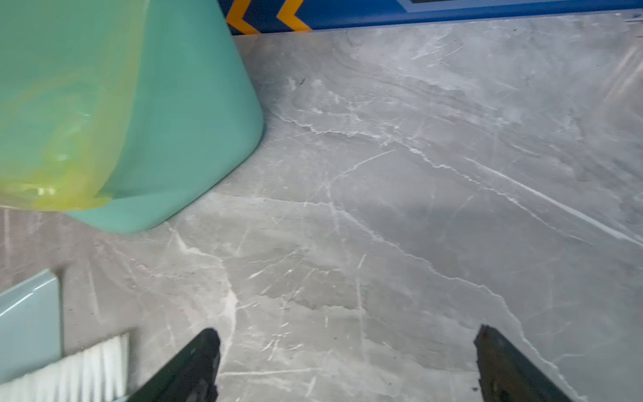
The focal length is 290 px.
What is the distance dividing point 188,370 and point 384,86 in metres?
0.298

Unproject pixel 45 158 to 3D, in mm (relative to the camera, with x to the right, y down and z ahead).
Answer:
(-150, -23, 172)

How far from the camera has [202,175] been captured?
0.272m

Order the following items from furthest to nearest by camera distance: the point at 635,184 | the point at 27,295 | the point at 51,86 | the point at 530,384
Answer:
the point at 27,295, the point at 635,184, the point at 51,86, the point at 530,384

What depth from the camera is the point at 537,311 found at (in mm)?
188

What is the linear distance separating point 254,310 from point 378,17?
1.245 ft

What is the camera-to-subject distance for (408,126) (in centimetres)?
28.0

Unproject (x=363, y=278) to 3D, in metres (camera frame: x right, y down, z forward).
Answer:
(0.033, 0.054, 0.224)

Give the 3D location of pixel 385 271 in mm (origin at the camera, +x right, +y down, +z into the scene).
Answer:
(49, 49, 223)

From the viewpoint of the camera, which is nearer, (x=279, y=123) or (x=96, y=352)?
(x=96, y=352)

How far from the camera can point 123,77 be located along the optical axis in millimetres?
165

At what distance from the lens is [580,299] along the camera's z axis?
185 mm

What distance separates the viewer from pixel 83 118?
162 mm

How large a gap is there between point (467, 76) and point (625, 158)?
153 mm

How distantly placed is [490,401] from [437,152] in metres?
0.207

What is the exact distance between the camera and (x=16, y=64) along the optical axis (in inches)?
5.55

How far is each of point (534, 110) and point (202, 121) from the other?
30.0 centimetres

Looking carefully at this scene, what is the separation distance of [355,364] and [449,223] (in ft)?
0.389

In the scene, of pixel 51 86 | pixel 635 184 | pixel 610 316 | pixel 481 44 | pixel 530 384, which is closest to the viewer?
pixel 530 384

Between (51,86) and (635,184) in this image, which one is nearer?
(51,86)

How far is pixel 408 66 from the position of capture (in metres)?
0.319

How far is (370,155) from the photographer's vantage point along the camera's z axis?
274mm

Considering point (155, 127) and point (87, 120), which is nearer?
point (87, 120)
